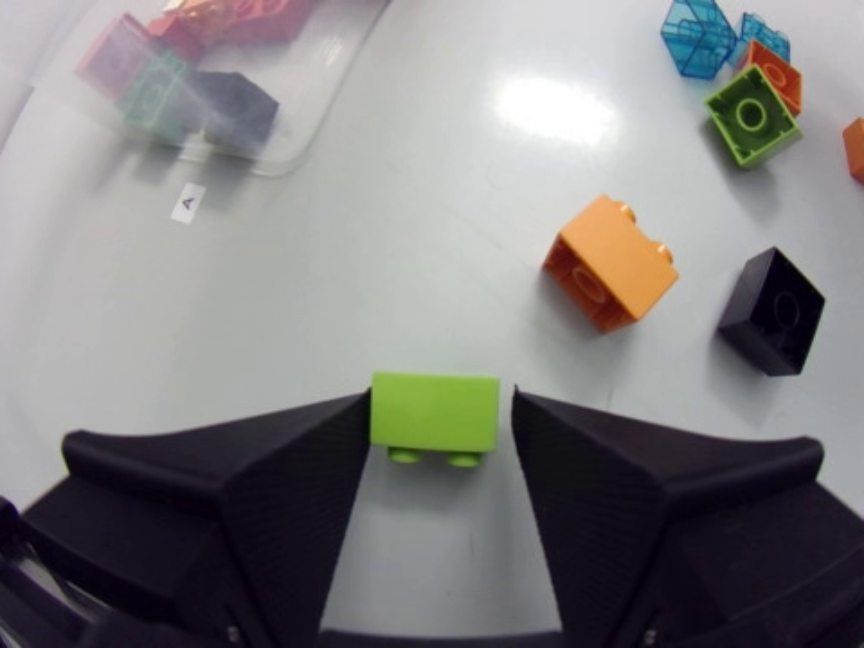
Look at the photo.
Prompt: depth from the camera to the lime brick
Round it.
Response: It's roughly 9 centimetres from the lens.

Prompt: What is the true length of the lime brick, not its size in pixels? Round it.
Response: I'd say 3 centimetres.

